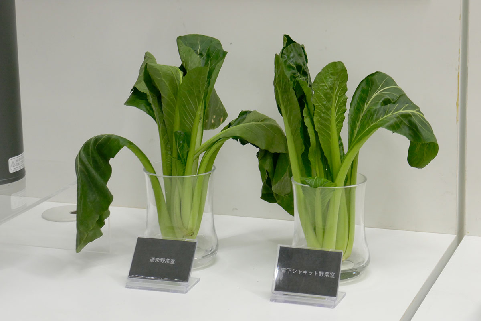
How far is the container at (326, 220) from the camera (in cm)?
144.4
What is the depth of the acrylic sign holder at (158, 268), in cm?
142.5
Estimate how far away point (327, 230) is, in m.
1.403
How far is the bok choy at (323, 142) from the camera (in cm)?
143.0
